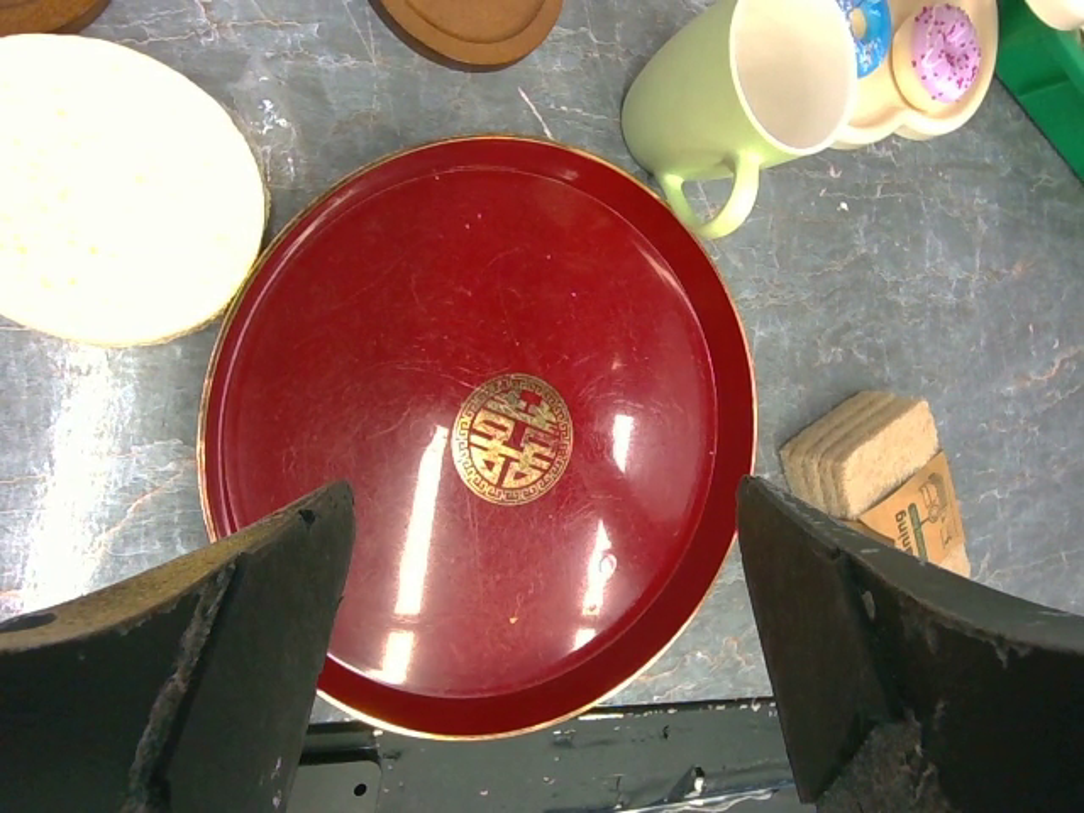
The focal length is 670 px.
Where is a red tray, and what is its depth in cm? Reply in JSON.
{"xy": [392, 305], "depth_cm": 32.0}
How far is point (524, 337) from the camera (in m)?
0.354
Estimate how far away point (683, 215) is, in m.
0.350
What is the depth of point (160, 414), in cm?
28.0
